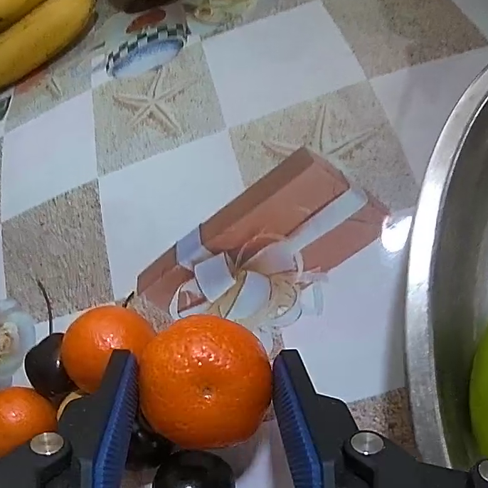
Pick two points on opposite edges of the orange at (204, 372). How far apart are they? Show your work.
True size ≈ 3.8 cm
Edges: (203, 314), (207, 448)
Size in the image = sqrt((207 - 203)^2 + (448 - 314)^2) = 134 px
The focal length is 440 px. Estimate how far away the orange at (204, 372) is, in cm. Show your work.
Distance from the camera = focal length * true size / size in the image = 440 * 3.8 / 134 = 12.5 cm
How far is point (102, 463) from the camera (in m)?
0.08
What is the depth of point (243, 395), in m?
0.11
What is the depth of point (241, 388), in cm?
11.4
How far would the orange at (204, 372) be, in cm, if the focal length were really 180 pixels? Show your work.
Distance from the camera = focal length * true size / size in the image = 180 * 3.8 / 134 = 5.1 cm
